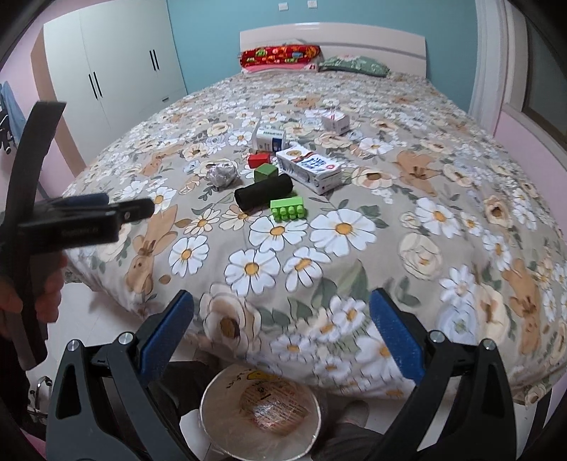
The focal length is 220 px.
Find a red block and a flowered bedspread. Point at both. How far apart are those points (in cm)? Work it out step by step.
Red block: at (257, 159), depth ~ 39.9 cm
Flowered bedspread: at (434, 216), depth ~ 25.8 cm
Difference across the image ~ 29.2 cm
Depth difference = 39.9 - 25.8 = 14.1 cm
Straight-line distance = sqrt(difference across the image**2 + depth difference**2) = sqrt(29.2**2 + 14.1**2) = 32.4 cm
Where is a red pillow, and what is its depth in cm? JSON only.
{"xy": [288, 53], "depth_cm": 123.6}
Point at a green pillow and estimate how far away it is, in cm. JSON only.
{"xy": [361, 64], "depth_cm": 120.8}
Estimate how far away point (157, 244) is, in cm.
29.6
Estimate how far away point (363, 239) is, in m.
0.244
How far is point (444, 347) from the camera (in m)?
0.057
